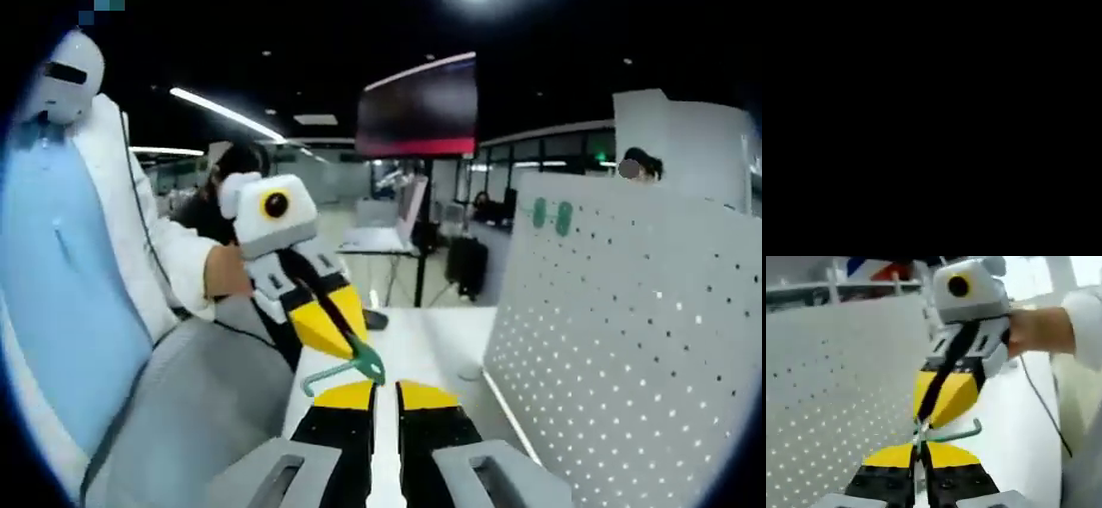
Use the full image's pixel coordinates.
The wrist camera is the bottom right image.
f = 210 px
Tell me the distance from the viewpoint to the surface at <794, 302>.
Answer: 92.6 in
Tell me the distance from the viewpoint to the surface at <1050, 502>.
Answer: 10.2 in
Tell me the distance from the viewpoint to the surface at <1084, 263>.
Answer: 134.2 in
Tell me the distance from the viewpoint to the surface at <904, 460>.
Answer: 3.8 in
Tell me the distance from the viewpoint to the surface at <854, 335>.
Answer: 15.3 in
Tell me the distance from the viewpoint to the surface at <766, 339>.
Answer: 9.1 in
